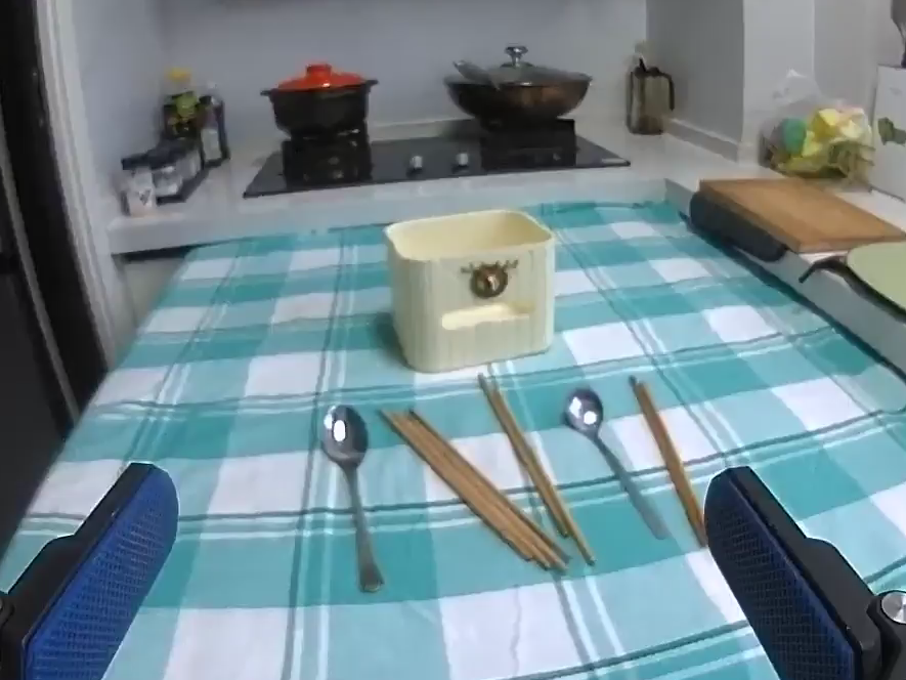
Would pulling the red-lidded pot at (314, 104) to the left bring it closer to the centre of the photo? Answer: No
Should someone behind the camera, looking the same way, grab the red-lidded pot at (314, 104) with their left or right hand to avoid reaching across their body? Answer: Left
